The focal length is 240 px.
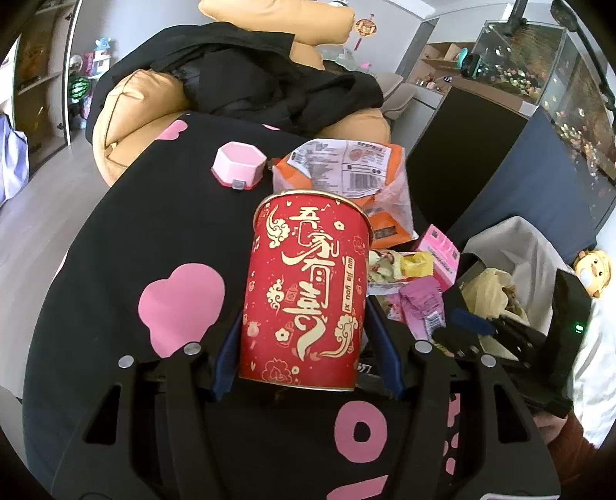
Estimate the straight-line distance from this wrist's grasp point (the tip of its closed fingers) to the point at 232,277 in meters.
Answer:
0.09

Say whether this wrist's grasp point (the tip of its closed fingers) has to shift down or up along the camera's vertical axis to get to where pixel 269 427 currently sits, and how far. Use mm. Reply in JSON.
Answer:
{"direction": "down", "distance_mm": 92}

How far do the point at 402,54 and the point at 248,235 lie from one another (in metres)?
4.58

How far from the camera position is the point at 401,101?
2.13 m

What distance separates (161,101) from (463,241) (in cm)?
84.0

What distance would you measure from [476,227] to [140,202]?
2.342ft

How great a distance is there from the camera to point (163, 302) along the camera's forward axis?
155 millimetres

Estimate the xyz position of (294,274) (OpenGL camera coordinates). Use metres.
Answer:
(-0.004, -0.011, -0.090)

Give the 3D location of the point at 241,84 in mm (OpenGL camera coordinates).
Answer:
(-141, 358, -422)

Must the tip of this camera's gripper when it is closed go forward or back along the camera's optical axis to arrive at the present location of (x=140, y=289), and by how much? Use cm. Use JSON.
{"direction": "forward", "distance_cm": 2.1}

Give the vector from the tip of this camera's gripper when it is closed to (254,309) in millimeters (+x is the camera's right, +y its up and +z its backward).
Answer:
(-20, 10, 41)

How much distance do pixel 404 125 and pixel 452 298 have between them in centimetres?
272.5

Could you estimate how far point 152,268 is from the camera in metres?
0.17

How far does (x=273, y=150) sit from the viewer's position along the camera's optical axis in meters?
0.38

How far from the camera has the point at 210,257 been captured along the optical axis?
0.20 metres

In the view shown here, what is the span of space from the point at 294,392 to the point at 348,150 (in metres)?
0.22

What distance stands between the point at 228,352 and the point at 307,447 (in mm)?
121

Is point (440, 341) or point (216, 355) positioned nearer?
point (216, 355)

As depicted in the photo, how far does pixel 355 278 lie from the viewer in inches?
3.82

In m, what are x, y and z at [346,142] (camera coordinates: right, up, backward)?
(0.040, 0.103, -0.217)

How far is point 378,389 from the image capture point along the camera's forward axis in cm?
17.8

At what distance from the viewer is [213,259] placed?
0.664ft

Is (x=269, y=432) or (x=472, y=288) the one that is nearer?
(x=269, y=432)

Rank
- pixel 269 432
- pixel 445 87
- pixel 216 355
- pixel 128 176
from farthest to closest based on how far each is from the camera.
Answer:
pixel 445 87 > pixel 128 176 > pixel 269 432 > pixel 216 355

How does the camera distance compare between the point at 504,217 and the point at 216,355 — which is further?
the point at 504,217

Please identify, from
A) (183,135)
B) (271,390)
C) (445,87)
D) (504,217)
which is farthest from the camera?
(445,87)

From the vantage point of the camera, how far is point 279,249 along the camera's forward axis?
9.7 centimetres
